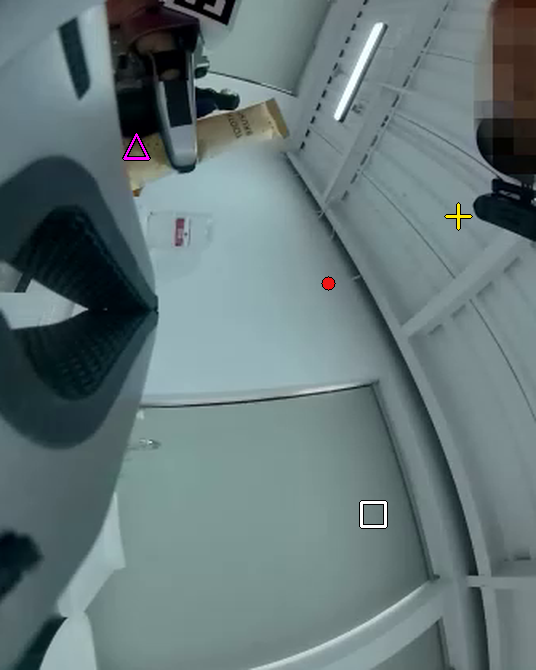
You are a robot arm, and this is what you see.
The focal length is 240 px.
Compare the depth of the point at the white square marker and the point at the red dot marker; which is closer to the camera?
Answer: the point at the white square marker
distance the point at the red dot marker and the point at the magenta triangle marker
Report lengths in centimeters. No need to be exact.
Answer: 189 centimetres
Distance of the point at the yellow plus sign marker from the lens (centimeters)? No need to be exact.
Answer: 127 centimetres
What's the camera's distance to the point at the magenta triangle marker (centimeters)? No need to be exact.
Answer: 15 centimetres
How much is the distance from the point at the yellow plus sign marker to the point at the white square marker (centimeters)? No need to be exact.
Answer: 200 centimetres
